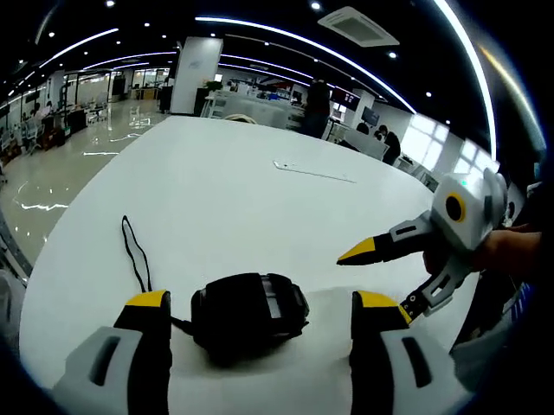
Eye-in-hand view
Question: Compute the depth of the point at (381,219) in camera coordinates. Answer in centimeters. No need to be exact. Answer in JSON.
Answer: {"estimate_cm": 43}

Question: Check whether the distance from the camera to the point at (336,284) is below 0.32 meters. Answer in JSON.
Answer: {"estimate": true}

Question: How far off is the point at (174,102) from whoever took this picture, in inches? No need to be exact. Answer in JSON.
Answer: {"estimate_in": 159}

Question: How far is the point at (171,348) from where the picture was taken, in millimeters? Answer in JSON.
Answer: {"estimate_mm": 114}

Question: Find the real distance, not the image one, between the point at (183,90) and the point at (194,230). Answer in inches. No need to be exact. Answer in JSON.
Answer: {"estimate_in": 222}

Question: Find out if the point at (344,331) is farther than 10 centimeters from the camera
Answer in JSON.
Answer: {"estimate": true}

